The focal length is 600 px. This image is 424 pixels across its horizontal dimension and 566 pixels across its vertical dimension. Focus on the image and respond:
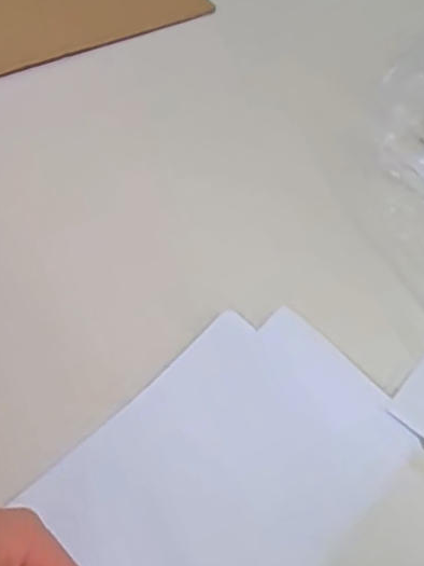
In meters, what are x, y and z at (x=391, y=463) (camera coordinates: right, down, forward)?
(0.109, 0.109, 0.400)

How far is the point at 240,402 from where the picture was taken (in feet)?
1.295

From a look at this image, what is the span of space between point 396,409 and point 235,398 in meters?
0.107

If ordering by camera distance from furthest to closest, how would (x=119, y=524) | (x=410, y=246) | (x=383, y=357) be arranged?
(x=410, y=246)
(x=383, y=357)
(x=119, y=524)

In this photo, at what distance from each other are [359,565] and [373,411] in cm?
9.2

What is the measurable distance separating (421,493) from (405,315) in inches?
4.84

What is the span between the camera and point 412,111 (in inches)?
22.12

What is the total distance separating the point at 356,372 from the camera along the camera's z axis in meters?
0.428

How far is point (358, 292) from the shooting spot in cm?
46.7

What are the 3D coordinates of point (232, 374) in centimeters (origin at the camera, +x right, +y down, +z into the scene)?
(1.2, 5.8, 40.1)

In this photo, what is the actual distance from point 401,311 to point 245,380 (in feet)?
0.452

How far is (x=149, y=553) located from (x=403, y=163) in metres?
0.362

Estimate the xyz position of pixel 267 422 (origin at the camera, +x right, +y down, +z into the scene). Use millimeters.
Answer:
(33, 86, 394)

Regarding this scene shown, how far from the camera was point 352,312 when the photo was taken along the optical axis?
0.457 meters

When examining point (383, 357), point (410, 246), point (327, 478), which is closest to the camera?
point (327, 478)

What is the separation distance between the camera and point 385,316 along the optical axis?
1.501ft

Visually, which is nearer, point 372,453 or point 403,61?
point 372,453

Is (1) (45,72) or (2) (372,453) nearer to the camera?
(2) (372,453)

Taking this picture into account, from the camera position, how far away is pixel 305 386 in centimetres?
41.1

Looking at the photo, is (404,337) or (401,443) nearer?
(401,443)

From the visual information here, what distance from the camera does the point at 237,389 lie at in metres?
0.397

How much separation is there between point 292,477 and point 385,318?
140 millimetres

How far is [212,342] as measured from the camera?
1.337 feet
